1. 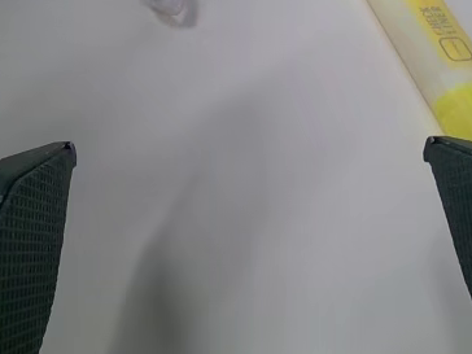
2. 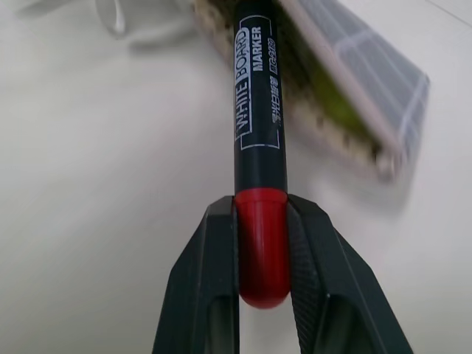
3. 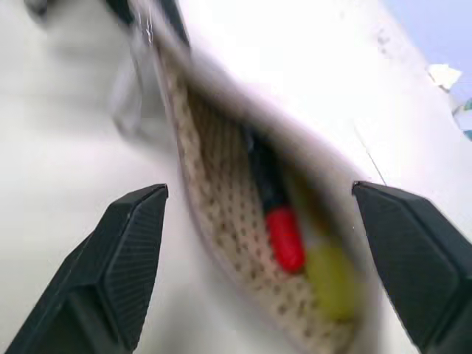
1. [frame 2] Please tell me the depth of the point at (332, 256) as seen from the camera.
It's 0.065 metres away.
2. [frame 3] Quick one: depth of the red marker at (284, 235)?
0.192 metres, roughly.
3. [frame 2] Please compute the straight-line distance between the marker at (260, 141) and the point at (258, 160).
approx 0.007 metres
